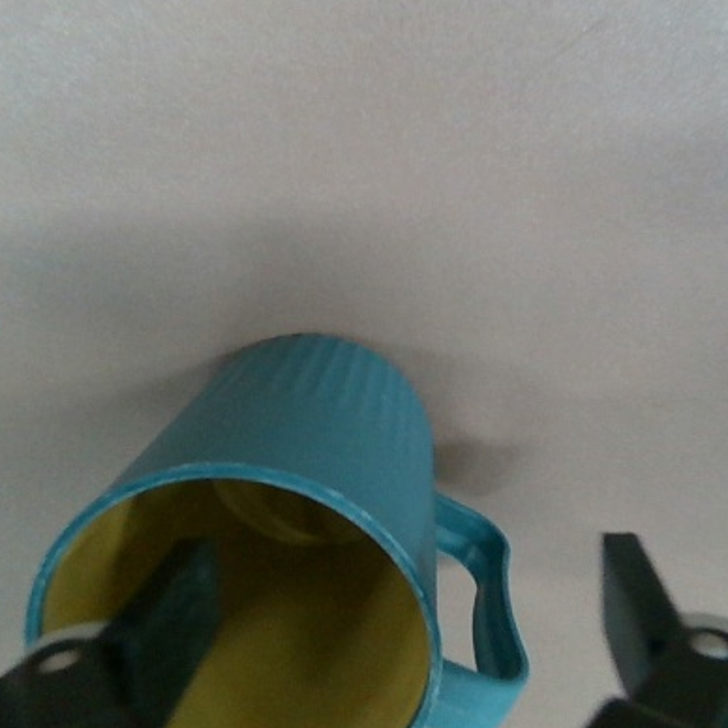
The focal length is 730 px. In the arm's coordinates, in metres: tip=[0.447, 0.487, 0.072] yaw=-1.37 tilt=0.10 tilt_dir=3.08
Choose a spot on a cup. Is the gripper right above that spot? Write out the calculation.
Cup: at (274, 560)
Spot straight below the gripper: (414, 511)
Error right in the image ≈ -0.047 m
Error up in the image ≈ -0.035 m
Image right, in the arm's axes = (cos(yaw), sin(yaw)) = (cos(-1.37), sin(-1.37)) = (0.199, -0.980)
Image up, in the arm's axes = (-sin(yaw), cos(yaw)) = (0.980, 0.199)
Move = error right × image right + error up × image up = -0.047 × (0.199, -0.980) + (-0.035) × (0.980, 0.199) = (-0.044, 0.039) m
Goal = tip + move = (0.447, 0.487) + (-0.044, 0.039) = (0.403, 0.526) m
Length of the move = √((-0.044)² + 0.039²) = 0.059 m
Lined up (within 0.02 m)? 0.059 ≥ 0.02, so no
